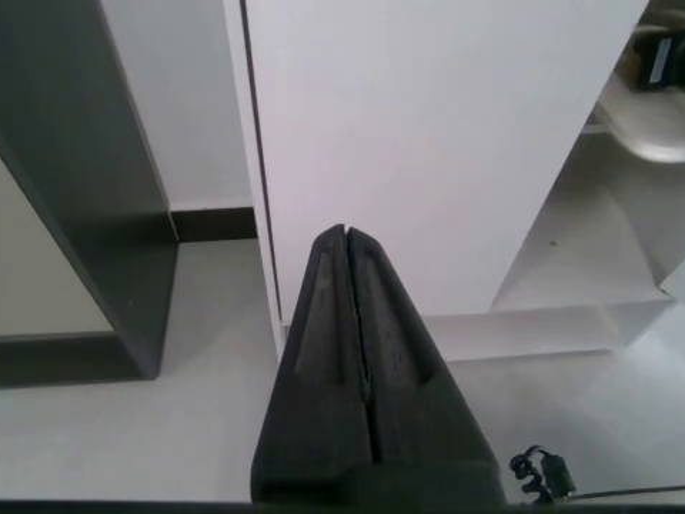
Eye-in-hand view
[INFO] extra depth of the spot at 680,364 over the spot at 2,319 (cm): 19.1
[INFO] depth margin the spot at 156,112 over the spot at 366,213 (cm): 18.0
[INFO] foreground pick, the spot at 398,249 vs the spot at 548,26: spot at 548,26
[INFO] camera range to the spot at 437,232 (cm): 43.7
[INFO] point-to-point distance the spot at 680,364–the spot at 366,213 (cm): 54.0
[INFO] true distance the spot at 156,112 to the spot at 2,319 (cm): 30.8
